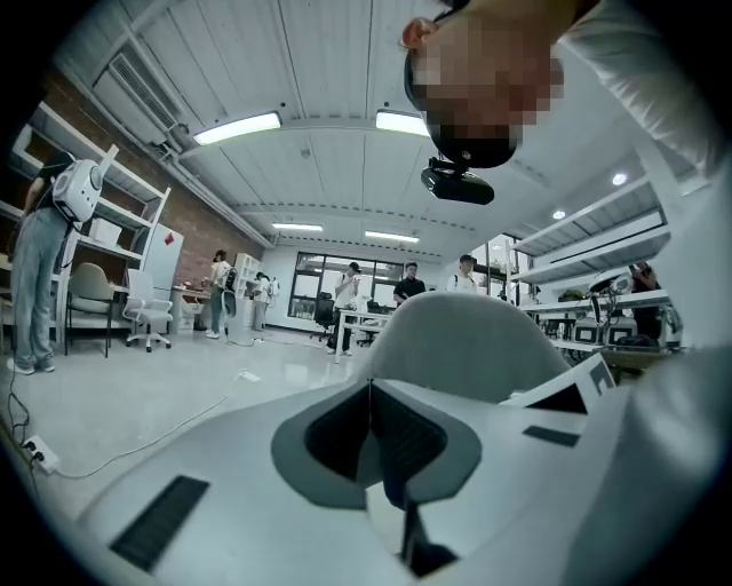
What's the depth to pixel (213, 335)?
2.33 m
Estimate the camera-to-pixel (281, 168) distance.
2.32 m
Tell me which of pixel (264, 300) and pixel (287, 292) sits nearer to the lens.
Pixel (264, 300)
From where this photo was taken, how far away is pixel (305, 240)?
4.85 m
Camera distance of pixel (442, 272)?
5.15 m
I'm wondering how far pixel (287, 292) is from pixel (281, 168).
3.26 m
